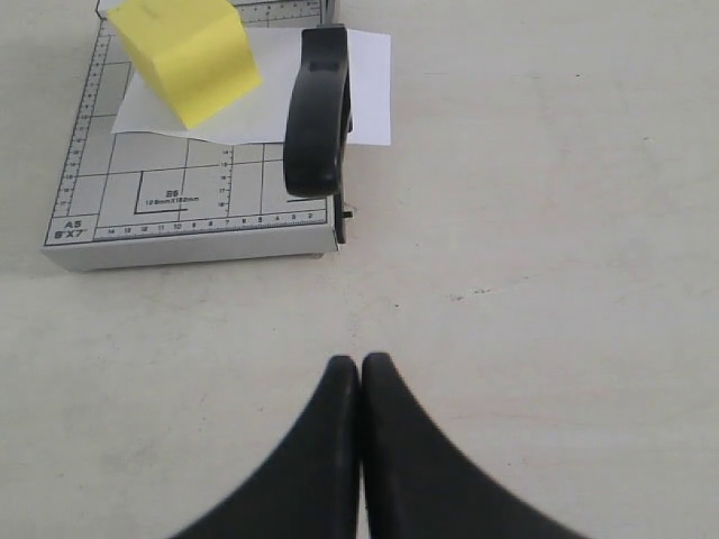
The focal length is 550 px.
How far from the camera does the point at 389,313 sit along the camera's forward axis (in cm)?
33.1

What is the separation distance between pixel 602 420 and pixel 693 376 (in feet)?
0.18

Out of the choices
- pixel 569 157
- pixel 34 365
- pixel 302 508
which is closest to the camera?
pixel 302 508

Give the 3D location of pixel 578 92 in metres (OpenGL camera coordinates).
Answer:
(0.158, 0.109, -0.400)

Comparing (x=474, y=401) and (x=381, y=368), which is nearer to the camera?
(x=381, y=368)

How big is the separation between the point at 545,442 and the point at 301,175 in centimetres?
20.8

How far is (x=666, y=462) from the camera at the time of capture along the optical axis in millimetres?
281

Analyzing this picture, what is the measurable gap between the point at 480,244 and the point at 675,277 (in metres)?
0.11

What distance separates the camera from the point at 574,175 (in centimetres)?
36.7

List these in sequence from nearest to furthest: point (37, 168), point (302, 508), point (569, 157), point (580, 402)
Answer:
point (302, 508) → point (580, 402) → point (569, 157) → point (37, 168)

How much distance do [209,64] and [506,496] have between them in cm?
32.6

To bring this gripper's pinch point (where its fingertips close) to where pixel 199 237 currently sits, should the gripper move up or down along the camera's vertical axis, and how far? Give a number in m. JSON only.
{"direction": "up", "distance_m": 0.038}

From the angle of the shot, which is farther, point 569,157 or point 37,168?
point 37,168

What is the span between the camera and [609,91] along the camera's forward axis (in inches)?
15.67

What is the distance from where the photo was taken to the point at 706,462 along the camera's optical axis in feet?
0.92

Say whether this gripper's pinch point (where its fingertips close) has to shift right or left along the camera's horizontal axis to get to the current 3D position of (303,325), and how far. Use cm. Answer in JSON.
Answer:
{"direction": "left", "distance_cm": 3.4}

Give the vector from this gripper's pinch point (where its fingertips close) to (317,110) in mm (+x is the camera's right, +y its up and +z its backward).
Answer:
(-15, 78, -62)

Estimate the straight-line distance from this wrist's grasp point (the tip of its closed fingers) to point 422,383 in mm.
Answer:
198

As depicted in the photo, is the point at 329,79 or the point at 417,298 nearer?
the point at 329,79

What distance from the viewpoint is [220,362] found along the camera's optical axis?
325 mm

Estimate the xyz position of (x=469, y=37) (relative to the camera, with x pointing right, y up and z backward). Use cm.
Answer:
(8.8, 16.3, -43.6)

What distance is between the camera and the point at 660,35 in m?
0.42

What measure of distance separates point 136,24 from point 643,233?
1.085 ft

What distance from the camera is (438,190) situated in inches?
14.58

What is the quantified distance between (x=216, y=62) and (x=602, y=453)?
0.31 m

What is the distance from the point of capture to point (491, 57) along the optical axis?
0.42 m

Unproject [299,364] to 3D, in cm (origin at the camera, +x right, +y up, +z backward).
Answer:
(-3.3, -6.9, -32.0)
